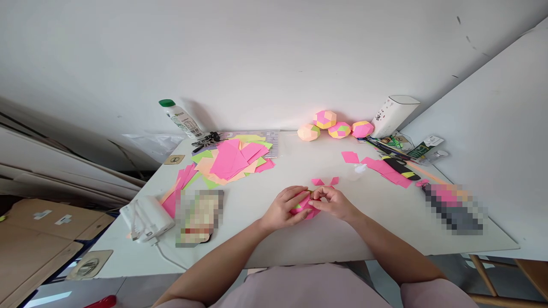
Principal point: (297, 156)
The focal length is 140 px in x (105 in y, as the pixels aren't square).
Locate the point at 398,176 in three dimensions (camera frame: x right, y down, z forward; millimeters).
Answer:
(346, 93, 469)

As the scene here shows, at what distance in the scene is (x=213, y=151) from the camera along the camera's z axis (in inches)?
21.15

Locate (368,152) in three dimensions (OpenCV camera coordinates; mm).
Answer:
(290, -20, 559)

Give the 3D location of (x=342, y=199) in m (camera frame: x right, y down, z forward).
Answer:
(0.096, 0.125, 0.295)

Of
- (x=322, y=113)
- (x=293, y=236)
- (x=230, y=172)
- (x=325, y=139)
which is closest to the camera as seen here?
(x=293, y=236)

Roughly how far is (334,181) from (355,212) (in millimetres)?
173

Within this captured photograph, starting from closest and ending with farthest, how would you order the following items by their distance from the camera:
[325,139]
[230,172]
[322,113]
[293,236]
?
[293,236] → [230,172] → [322,113] → [325,139]

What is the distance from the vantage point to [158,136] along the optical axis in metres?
0.581

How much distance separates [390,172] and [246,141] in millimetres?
576

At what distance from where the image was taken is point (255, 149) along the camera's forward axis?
547 millimetres

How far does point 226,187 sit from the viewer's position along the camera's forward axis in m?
0.431

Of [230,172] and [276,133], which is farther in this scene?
[276,133]

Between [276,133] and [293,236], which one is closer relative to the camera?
[293,236]

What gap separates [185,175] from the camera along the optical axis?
463mm

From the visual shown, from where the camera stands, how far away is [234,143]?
57.3 centimetres

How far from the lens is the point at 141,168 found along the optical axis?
83.1cm

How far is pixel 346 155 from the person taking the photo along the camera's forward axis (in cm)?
54.0

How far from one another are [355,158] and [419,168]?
23.0 cm

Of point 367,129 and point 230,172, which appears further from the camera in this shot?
point 367,129

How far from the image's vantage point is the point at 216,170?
47.3cm

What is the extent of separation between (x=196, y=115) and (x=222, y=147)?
0.214m

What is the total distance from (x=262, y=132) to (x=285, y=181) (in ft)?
1.142

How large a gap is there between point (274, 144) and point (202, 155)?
0.281 meters
